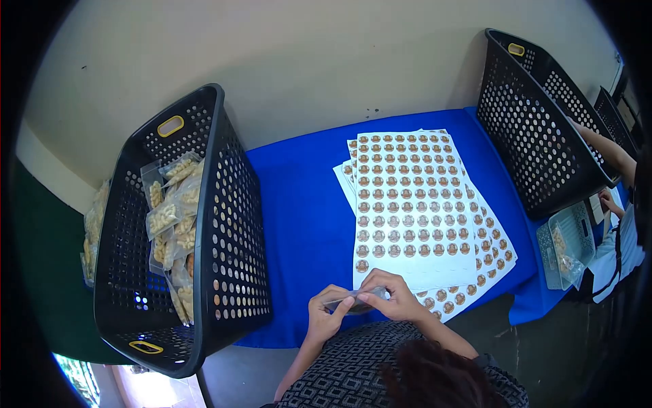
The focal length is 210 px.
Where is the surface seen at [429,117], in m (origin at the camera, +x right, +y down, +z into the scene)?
(0.345, -0.278, 0.633)

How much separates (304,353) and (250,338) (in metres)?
0.27

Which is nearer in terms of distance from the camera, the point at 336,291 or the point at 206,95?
the point at 336,291

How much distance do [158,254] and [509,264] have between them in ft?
3.26

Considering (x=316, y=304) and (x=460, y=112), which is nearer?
(x=316, y=304)

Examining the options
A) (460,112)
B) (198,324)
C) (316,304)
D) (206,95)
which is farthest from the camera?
(460,112)

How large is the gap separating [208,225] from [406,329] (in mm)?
394

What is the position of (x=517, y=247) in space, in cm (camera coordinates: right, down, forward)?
(53.2, 14.4, 40.2)

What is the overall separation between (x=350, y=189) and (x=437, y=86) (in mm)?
473

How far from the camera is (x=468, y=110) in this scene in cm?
60.2

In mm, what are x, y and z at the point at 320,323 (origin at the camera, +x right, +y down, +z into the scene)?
(-17, 191, 276)

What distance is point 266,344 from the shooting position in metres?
0.43

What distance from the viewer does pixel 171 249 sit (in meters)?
0.44

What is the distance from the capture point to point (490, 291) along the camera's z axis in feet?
1.27

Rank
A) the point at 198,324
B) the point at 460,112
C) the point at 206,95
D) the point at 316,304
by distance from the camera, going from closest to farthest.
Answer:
1. the point at 198,324
2. the point at 316,304
3. the point at 206,95
4. the point at 460,112

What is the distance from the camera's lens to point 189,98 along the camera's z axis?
0.37 m

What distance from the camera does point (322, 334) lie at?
27.2 centimetres

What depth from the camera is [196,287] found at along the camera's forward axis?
181 millimetres

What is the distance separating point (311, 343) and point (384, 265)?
26.2 centimetres

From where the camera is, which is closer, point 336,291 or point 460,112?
point 336,291

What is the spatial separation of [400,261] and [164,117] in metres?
0.70

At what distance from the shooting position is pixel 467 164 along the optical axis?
0.53 m

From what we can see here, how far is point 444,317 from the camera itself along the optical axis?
1.256 feet
